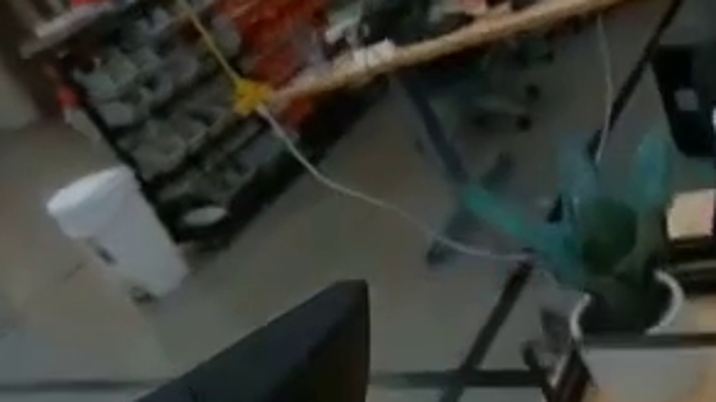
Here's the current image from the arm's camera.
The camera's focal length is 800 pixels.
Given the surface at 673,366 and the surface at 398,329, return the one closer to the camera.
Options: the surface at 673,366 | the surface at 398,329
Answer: the surface at 673,366
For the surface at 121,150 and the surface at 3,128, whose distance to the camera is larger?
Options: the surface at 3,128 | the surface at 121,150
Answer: the surface at 3,128
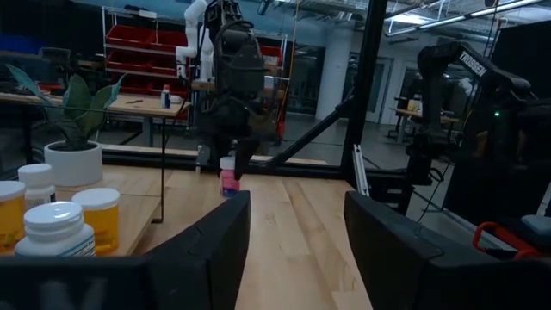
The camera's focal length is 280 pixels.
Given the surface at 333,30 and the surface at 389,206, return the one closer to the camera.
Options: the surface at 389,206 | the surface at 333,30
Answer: the surface at 389,206
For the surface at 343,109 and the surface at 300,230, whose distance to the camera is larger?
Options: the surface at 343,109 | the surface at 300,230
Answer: the surface at 343,109
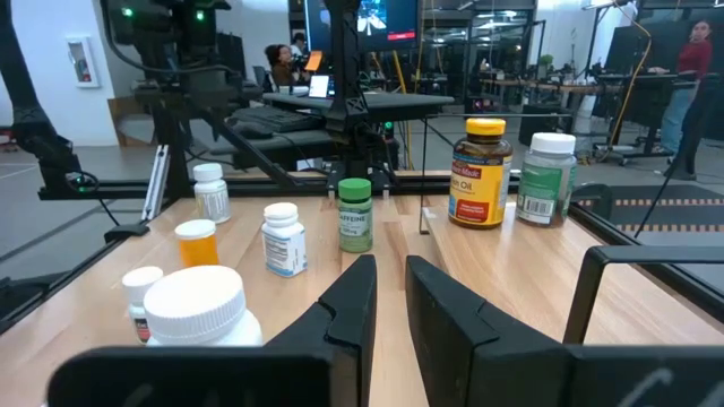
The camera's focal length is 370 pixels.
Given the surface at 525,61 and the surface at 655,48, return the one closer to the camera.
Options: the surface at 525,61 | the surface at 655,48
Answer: the surface at 655,48
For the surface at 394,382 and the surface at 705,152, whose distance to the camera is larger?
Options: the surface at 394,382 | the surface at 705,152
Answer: the surface at 705,152
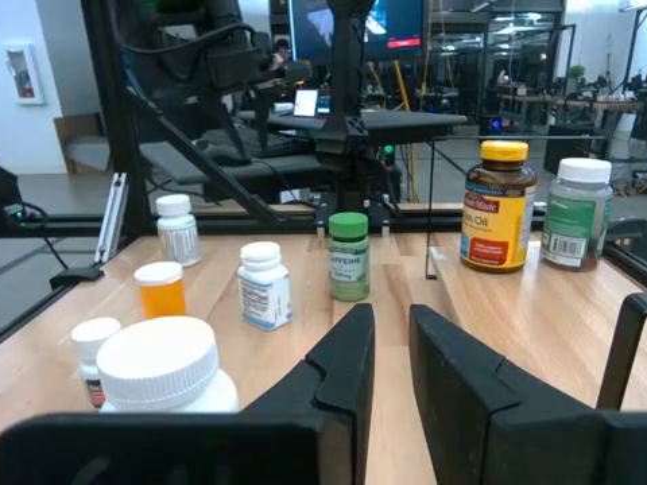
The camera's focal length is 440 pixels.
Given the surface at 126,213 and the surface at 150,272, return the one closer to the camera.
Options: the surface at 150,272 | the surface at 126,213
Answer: the surface at 150,272
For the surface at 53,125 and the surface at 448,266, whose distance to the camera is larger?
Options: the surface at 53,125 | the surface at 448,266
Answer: the surface at 53,125
